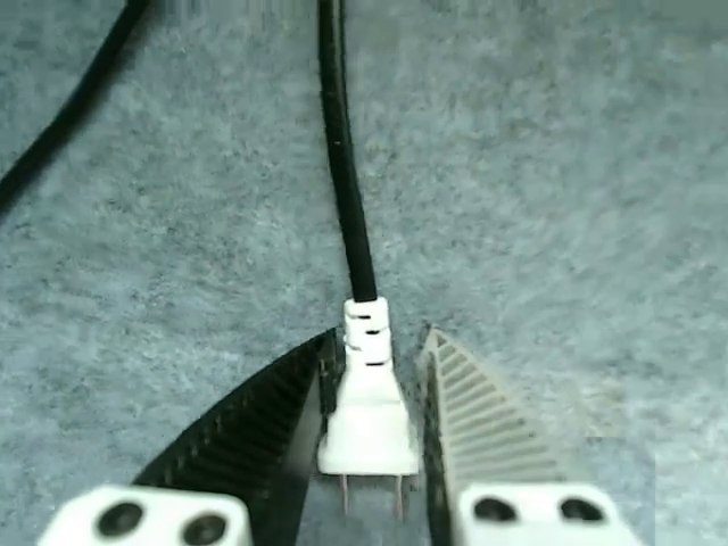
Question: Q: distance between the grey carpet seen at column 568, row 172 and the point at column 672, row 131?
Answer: 1.8 cm

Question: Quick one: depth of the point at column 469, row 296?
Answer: 9.4 cm

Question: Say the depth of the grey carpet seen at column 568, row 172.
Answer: 8.9 cm

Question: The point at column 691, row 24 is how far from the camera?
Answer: 8.3 cm

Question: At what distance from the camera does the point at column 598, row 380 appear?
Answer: 9.5 cm

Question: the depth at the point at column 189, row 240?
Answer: 9.7 cm

